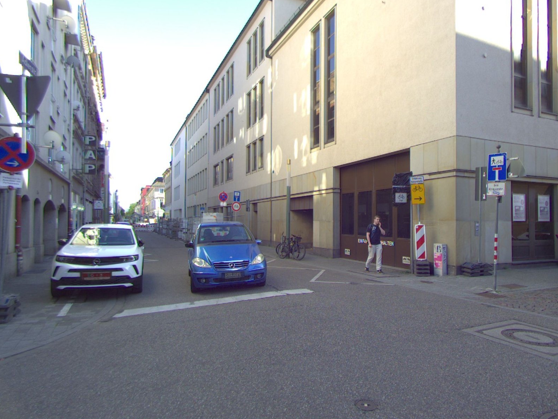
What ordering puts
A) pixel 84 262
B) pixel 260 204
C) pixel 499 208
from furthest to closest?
pixel 260 204, pixel 499 208, pixel 84 262

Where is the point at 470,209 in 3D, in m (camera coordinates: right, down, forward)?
(5.83, -0.01, 10.20)

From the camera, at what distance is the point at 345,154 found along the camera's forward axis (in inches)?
589

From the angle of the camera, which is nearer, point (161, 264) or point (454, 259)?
point (454, 259)

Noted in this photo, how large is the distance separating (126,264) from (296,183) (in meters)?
12.6

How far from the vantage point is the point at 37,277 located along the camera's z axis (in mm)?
9544

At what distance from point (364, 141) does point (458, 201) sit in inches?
192

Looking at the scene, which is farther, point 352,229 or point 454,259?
point 352,229

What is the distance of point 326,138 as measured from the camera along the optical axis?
1647 centimetres

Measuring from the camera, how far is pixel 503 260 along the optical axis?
10724mm

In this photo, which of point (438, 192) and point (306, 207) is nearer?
point (438, 192)

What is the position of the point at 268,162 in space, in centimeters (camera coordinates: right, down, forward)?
(-67, -299, 2305)

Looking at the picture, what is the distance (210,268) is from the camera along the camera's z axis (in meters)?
7.83

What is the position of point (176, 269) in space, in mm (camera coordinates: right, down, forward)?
(-3317, 1878, 11455)

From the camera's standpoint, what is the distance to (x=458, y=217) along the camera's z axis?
395 inches

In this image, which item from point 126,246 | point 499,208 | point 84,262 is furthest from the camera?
point 499,208

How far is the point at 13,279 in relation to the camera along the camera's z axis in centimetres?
908

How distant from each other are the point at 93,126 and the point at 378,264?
1418 inches

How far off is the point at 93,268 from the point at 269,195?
52.5 feet

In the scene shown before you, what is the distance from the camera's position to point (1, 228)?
26.9 ft

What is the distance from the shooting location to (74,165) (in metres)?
22.9

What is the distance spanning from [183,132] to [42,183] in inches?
1715

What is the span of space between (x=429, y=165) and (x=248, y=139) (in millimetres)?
17914
